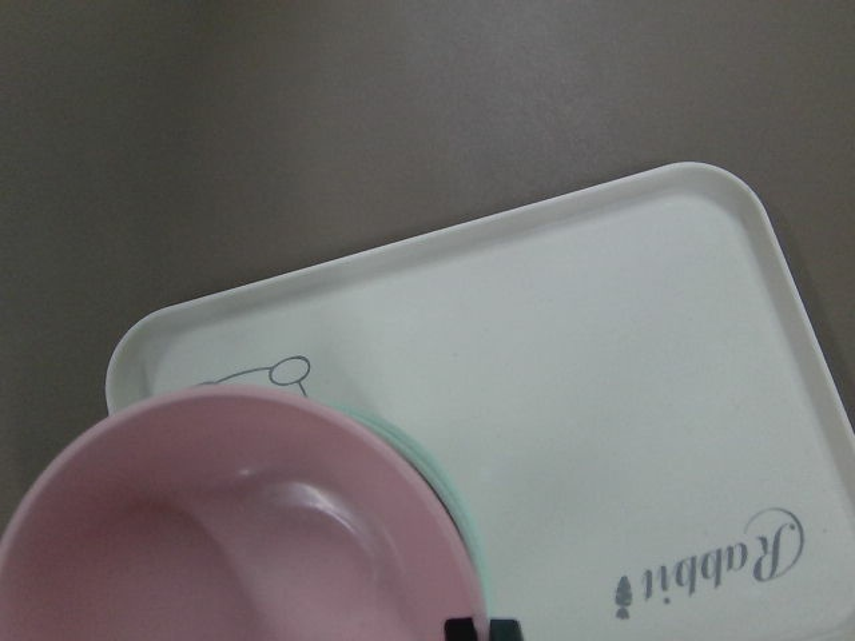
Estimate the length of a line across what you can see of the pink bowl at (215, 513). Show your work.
Actual span ≈ 12.3 cm
Opposite edges: (16, 513), (446, 513)
Apparent span = 446 − 16 = 430 px
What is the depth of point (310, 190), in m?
0.30
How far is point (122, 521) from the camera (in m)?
0.19
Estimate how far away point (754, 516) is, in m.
0.27
